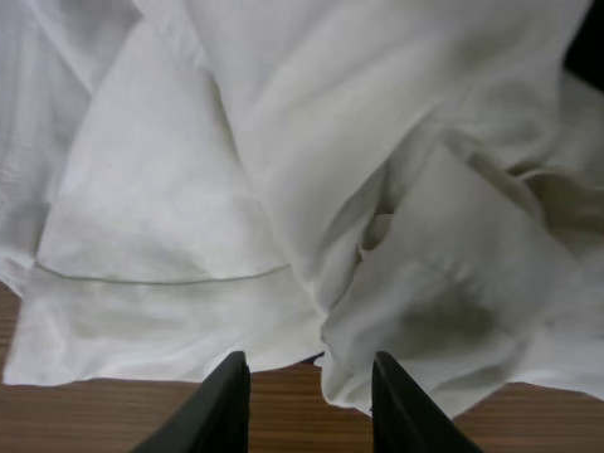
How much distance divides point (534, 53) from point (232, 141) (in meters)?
0.079

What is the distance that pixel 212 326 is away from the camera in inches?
5.53

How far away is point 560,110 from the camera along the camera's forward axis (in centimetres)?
10.9

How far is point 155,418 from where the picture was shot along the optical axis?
0.728ft

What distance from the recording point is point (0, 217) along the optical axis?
0.466 ft

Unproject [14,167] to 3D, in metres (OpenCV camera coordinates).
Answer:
(-0.092, -0.019, 0.133)

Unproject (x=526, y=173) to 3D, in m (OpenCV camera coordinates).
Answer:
(0.066, -0.016, 0.118)

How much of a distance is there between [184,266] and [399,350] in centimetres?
7.4

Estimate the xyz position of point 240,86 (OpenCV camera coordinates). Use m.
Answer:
(-0.015, -0.033, 0.098)

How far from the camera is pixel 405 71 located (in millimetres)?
96

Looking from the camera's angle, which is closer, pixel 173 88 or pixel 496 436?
pixel 173 88

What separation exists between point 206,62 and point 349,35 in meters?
0.035

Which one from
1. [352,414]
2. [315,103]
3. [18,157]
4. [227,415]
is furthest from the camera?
[352,414]

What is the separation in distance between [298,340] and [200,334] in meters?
0.037

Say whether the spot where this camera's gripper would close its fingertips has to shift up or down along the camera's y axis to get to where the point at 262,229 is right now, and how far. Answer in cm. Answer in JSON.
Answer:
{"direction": "up", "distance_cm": 3.3}

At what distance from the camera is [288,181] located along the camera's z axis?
0.357 ft

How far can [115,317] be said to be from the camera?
0.445 ft

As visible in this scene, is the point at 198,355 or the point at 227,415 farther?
the point at 198,355

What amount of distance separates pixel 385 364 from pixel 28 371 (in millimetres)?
130

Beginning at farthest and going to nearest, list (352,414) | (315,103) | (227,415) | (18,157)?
(352,414), (18,157), (315,103), (227,415)

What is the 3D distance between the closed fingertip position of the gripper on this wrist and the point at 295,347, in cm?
6.4

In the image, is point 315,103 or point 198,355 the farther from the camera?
point 198,355

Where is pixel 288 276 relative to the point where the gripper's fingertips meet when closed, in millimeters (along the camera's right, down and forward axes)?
(-6, -17, 43)

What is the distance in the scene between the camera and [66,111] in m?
0.121

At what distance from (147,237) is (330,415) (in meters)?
0.151

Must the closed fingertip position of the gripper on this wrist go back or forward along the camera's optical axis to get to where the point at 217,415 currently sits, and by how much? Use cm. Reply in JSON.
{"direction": "back", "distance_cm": 2.9}

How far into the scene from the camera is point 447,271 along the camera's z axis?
12.1cm
